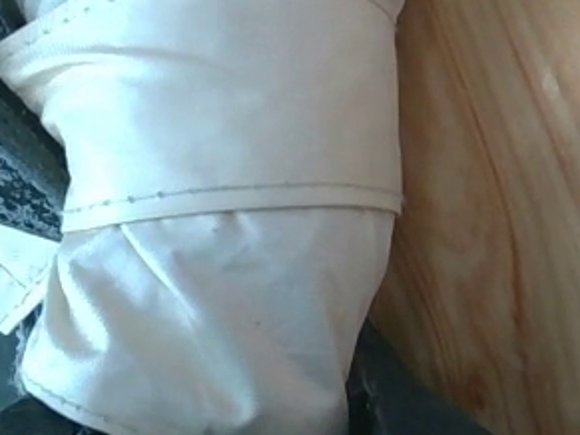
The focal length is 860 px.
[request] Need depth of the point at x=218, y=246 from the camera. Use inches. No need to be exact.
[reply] It's 4 inches away.
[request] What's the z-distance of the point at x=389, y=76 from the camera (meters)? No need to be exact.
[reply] The depth is 0.11 meters.
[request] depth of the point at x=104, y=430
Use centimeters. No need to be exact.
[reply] 9 centimeters from the camera.
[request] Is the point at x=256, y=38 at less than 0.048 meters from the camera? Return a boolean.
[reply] false
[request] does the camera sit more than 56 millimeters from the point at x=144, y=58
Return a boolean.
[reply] true
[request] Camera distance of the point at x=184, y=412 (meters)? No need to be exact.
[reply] The camera is 0.09 meters from the point at x=184, y=412.
